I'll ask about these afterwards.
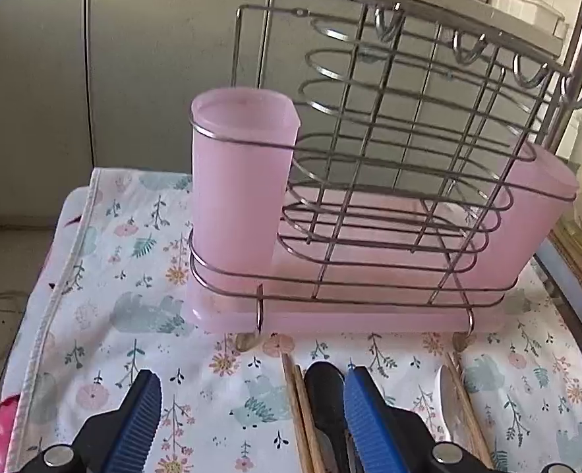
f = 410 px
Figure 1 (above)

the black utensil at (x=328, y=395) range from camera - 25.8 cm
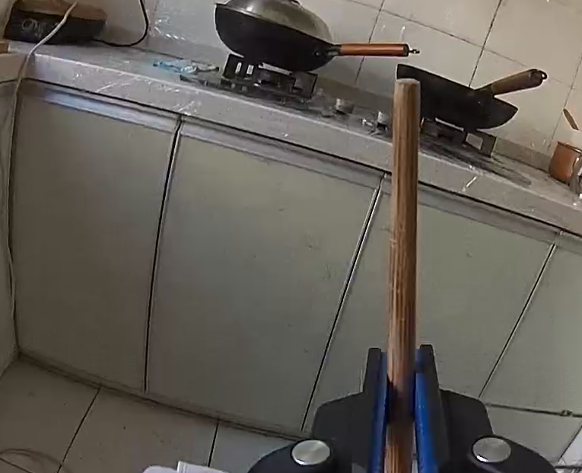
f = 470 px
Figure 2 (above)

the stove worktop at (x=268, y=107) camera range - 82.8 cm
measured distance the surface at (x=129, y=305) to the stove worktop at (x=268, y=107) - 53.0 cm
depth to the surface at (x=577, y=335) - 96.4 cm
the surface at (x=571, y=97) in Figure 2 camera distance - 129.2 cm
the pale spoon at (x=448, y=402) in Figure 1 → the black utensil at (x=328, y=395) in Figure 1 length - 9.0 cm
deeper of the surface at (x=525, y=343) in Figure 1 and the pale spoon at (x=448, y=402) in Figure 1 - the surface at (x=525, y=343) in Figure 1
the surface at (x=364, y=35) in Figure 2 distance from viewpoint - 130.0 cm
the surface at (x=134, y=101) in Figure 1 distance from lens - 87.2 cm
